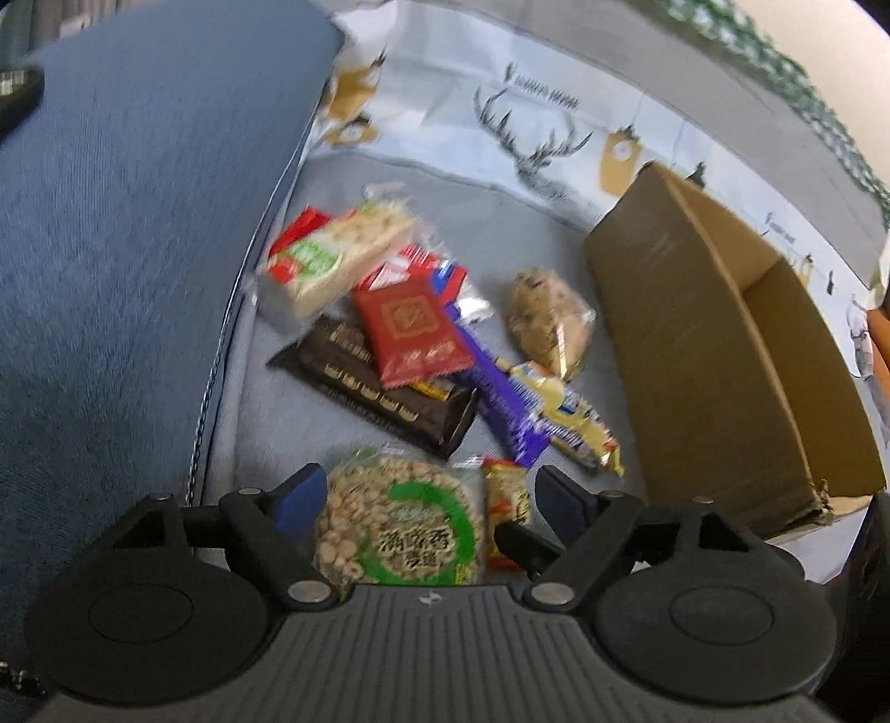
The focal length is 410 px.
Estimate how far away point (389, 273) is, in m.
0.27
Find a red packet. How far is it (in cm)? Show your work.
Location: (415, 342)
Endpoints: (370, 343), (448, 317)
Apparent size = √((448 − 370)² + (343 − 317)²) = 82 px
Actual size ≈ 5.0 cm
Depth = focal length × actual size ÷ apparent size = 410 × 5.0 ÷ 82 = 25.0 cm
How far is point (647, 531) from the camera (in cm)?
8.6
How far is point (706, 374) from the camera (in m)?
0.24
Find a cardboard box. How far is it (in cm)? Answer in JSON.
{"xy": [746, 405], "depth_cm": 20.0}
